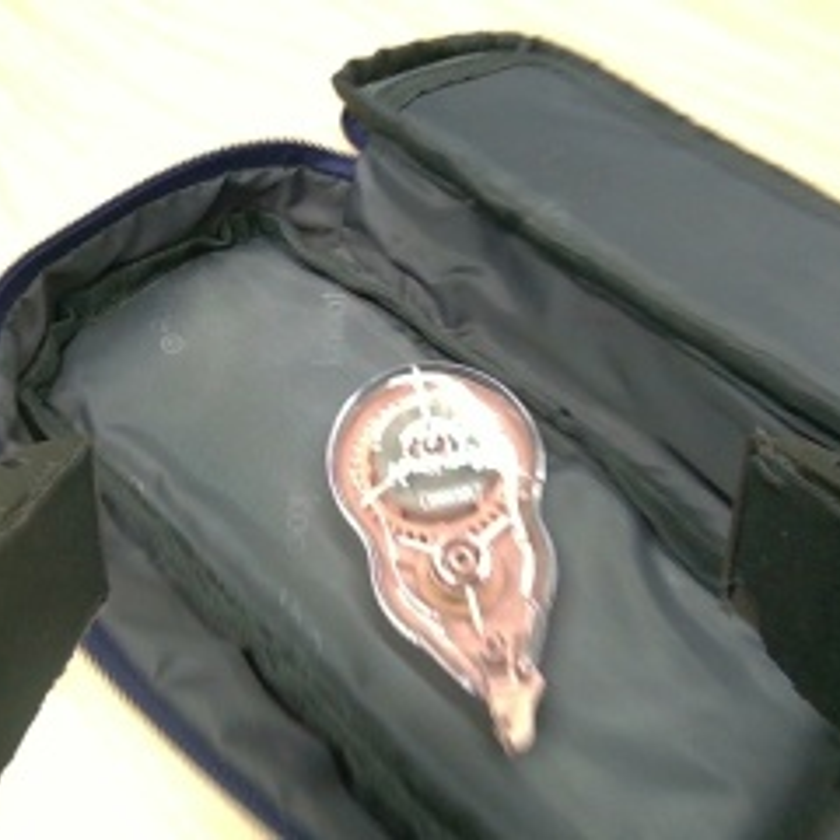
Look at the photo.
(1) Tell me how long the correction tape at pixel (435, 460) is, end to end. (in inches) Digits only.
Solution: 3.6
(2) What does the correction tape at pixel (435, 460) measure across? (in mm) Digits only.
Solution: 45
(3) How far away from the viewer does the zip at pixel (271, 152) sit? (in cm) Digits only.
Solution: 22.4
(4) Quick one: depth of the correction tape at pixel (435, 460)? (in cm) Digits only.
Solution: 19.8
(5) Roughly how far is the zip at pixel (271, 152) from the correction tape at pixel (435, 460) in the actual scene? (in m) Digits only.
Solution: 0.103
